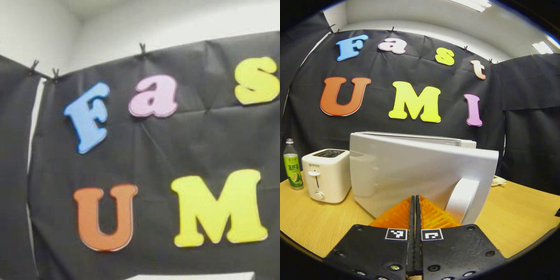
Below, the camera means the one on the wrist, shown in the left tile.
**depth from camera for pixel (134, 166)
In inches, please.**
47.9 inches

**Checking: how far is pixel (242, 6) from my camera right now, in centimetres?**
178.0 centimetres

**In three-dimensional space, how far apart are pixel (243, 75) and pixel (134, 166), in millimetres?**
626 millimetres

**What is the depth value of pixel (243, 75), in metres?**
1.154 metres

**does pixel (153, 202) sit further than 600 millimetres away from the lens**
yes

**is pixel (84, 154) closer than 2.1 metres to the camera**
yes

